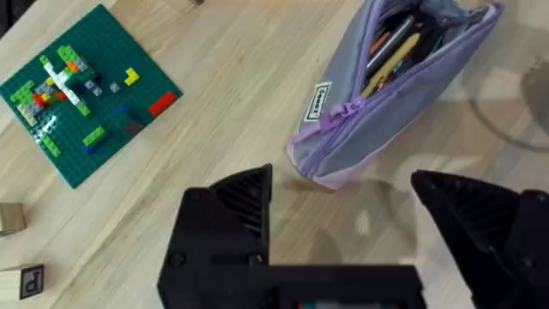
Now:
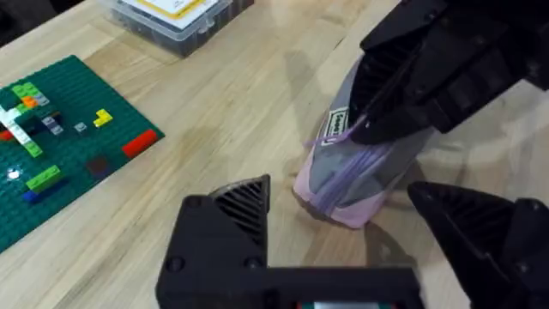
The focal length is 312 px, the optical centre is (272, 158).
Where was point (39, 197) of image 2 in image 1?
[93, 149]
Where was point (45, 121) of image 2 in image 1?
[87, 85]
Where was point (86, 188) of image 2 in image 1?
[125, 141]
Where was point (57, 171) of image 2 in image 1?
[102, 131]
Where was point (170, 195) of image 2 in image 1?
[188, 150]
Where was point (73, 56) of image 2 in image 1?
[101, 5]
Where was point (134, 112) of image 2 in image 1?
[157, 69]
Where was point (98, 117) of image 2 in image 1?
[127, 76]
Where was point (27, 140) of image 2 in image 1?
[77, 101]
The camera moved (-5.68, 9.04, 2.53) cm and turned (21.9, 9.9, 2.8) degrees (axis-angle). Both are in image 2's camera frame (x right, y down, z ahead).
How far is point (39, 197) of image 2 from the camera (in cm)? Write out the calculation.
In image 1: (93, 149)
Lens distortion: small
Corrected for the turn = (93, 149) rotated by (-21.9, -9.9, -2.8) degrees = (-3, 293)
Disparity in y = 293 - 197 = 96 px
Pixels from centre = 293 - 158 = 135 px
Depth = (focal length * move down - pixels from centre * move ahead) / disparity = (312 * 9.04 - 135 * 2.53) / 96 = (2820.48 - 341.55) / 96 = 2478.93 / 96 = 25.8 cm
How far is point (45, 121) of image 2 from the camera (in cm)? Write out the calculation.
In image 1: (87, 85)
Lens distortion: small
Corrected for the turn = (87, 85) rotated by (-21.9, -9.9, -2.8) degrees = (7, 216)
Disparity in y = 216 - 121 = 95 px
Pixels from centre = 216 - 158 = 58 px
Depth = (focal length * move down - pixels from centre * move ahead) / disparity = (312 * 9.04 - 58 * 2.53) / 95 = (2820.48 - 146.74) / 95 = 2673.74 / 95 = 28.1 cm
